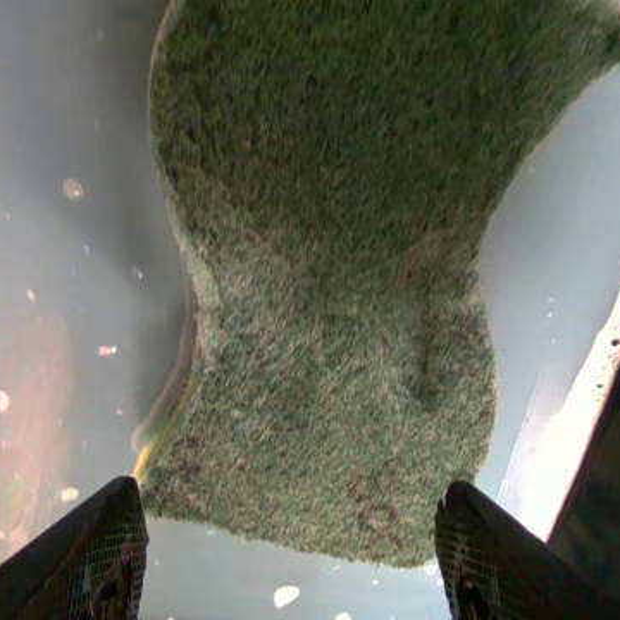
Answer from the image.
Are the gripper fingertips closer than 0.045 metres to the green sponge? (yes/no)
No

